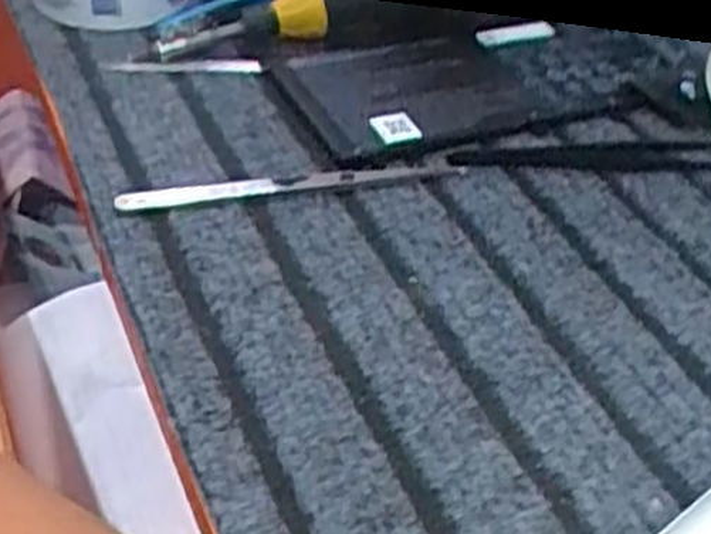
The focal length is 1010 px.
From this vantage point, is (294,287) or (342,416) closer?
(342,416)

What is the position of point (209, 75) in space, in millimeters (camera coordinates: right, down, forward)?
(-64, -84, 443)

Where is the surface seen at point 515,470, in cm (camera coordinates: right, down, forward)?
(4.6, 5.9, 28.9)

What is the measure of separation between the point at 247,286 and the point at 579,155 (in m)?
0.162

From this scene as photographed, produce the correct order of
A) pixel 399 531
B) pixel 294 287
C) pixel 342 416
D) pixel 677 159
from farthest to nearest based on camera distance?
pixel 677 159 → pixel 294 287 → pixel 342 416 → pixel 399 531

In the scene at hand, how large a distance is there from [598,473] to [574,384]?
3.5cm

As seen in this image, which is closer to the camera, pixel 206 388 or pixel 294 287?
pixel 206 388

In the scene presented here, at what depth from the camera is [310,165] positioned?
390 millimetres

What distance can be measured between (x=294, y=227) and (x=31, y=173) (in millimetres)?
290

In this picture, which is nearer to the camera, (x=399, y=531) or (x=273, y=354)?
(x=399, y=531)

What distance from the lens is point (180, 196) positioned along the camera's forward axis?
0.375 metres

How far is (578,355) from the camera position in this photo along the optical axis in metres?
0.327

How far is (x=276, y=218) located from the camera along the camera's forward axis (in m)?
0.369

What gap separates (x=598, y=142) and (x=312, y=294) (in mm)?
159

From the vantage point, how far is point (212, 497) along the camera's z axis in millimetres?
275

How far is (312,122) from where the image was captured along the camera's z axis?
404 mm

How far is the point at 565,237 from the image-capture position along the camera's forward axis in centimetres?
37.3

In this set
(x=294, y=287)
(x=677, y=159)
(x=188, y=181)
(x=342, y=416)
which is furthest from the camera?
(x=677, y=159)

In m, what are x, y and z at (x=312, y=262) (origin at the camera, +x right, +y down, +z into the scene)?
(-0.015, -0.002, 0.351)

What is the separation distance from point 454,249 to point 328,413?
0.092 m

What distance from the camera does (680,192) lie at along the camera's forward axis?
1.323ft

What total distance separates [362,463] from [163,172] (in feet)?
0.505

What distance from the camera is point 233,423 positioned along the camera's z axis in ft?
0.968
